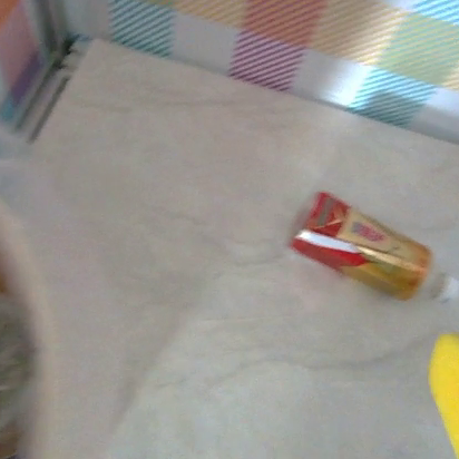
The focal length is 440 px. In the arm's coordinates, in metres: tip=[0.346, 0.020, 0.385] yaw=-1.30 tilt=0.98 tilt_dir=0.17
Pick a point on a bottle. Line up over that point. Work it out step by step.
Bottle: pixel (363, 247)
Where the gripper would land: (149, 424)
Gap right in the image ≈ 0.208 m
Gap up in the image ≈ 0.158 m
Image right, in the arm's axes = (cos(yaw), sin(yaw)) = (cos(-1.30), sin(-1.30)) = (0.267, -0.964)
Image up, in the arm's axes = (-sin(yaw), cos(yaw)) = (0.964, 0.267)
Move = gap right · image right + gap up · image up = 0.208 · (0.267, -0.964) + 0.158 · (0.964, 0.267) = (0.208, -0.158) m
New position = tip + move = (0.346, 0.020) + (0.208, -0.158) = (0.554, -0.138) m
Distance to move = √(0.208² + (-0.158)²) = 0.261 m
Lined up already (within 0.02 m)? 0.261 ≥ 0.02, so no
